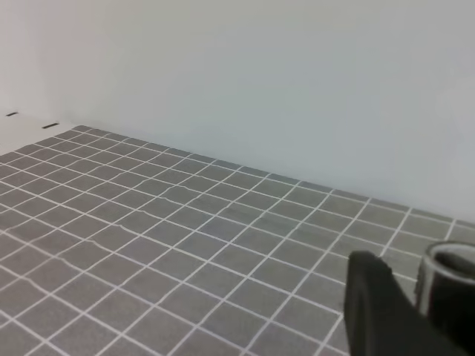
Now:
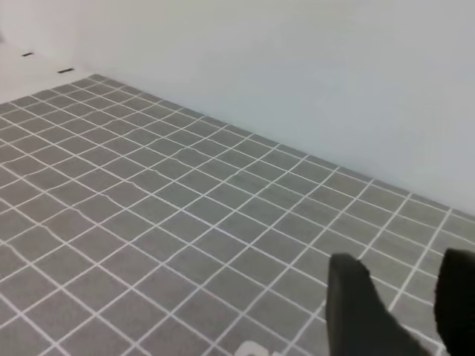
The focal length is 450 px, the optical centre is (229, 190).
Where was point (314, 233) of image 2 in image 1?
[314, 257]
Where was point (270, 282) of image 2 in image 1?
[272, 314]
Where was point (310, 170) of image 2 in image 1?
[304, 196]
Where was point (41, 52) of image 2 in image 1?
[26, 110]
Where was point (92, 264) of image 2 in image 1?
[78, 313]
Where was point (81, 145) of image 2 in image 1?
[65, 194]
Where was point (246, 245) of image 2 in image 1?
[243, 277]
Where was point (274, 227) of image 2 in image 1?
[271, 255]
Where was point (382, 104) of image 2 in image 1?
[368, 120]
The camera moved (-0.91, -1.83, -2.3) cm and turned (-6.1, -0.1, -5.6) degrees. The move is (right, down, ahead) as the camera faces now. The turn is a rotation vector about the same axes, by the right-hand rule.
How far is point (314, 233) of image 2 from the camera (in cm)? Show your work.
Match in image 1: (314, 257)
Lens distortion: small
With the camera's turn undone = (314, 257) rotated by (6.1, 0.1, 5.6) degrees = (309, 217)
Shift in y = 217 - 233 = -16 px
Pixels from centre = 217 - 190 = 27 px
Depth = (focal length * move down - pixels from centre * move ahead) / shift = (450 * (-1.83) - 27 * (-2.3)) / (-16) = (-823.5 - (-62.1)) / (-16) = -761.4 / (-16) = 47.6 cm
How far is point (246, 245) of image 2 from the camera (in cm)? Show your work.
Match in image 1: (243, 277)
Lens distortion: small
With the camera's turn undone = (243, 277) rotated by (6.1, 0.1, 5.6) degrees = (237, 229)
Shift in y = 229 - 245 = -16 px
Pixels from centre = 229 - 190 = 39 px
Depth = (focal length * move down - pixels from centre * move ahead) / shift = (450 * (-1.83) - 39 * (-2.3)) / (-16) = (-823.5 - (-89.7)) / (-16) = -733.8 / (-16) = 45.9 cm
